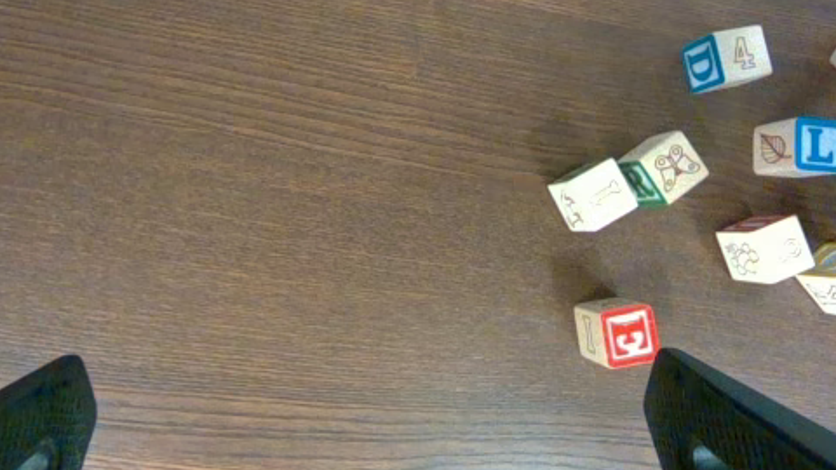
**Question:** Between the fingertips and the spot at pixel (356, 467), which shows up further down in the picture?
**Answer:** the spot at pixel (356, 467)

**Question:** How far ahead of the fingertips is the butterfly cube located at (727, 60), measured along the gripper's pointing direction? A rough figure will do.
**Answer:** 24 cm

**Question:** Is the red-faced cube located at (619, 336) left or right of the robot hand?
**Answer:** right

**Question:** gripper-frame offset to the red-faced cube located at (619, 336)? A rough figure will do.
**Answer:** 13 cm to the right; 13 cm down; 16 cm forward

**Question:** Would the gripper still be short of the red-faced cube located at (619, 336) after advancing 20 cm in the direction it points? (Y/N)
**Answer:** N

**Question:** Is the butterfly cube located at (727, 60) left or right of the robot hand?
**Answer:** right

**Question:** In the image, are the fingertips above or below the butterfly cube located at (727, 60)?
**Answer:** below

